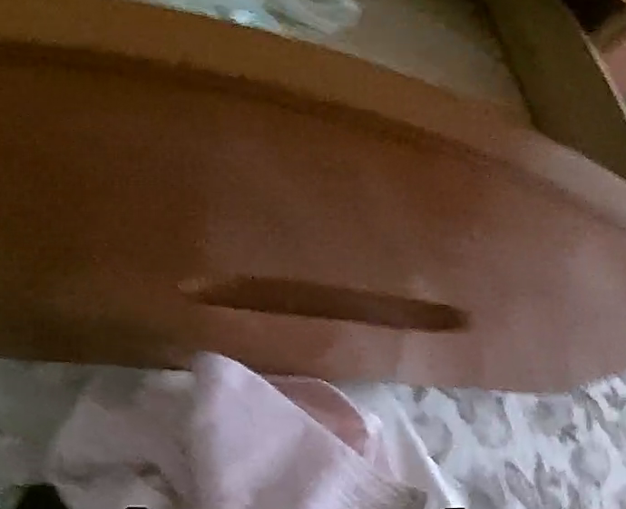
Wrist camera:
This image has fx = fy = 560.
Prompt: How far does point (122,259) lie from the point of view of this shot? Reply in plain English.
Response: From the lens, point (122,259) is about 0.133m away.

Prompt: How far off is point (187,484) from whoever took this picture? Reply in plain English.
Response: The camera is separated from point (187,484) by 0.165m.

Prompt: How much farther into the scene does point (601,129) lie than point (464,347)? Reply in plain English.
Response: The range offset of point (601,129) beyond point (464,347) is 0.077m.

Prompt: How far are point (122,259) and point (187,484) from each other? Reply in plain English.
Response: Going straight from point (122,259) to point (187,484) covers 0.080m.

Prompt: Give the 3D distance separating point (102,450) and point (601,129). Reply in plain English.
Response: The real-world distance between point (102,450) and point (601,129) is approximately 0.302m.

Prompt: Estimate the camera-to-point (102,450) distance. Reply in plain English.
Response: The z-distance from the camera to point (102,450) is 0.182m.

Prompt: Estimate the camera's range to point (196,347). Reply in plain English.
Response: Point (196,347) appears at a camera distance of 0.186m.

